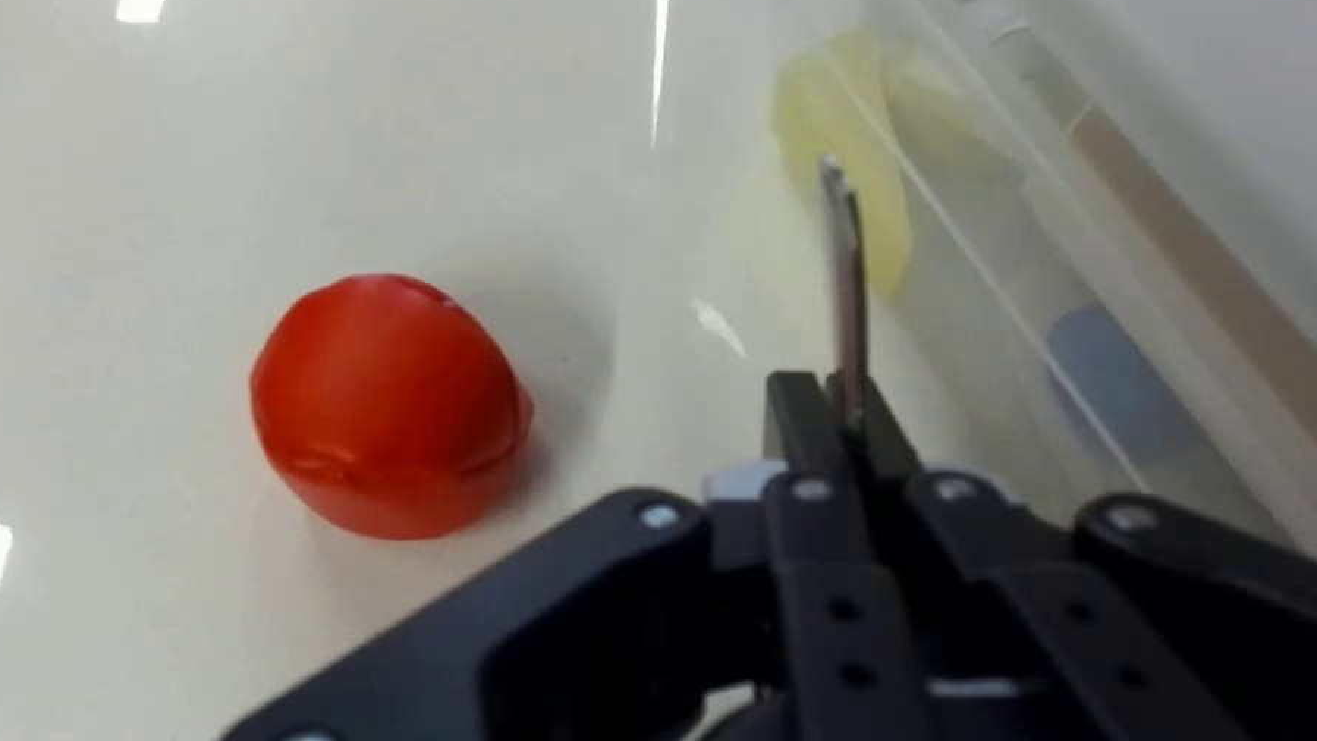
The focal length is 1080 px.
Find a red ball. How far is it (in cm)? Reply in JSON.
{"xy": [395, 411], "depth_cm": 21.4}
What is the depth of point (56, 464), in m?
0.252
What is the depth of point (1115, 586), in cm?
10.4
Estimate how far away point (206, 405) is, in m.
0.260
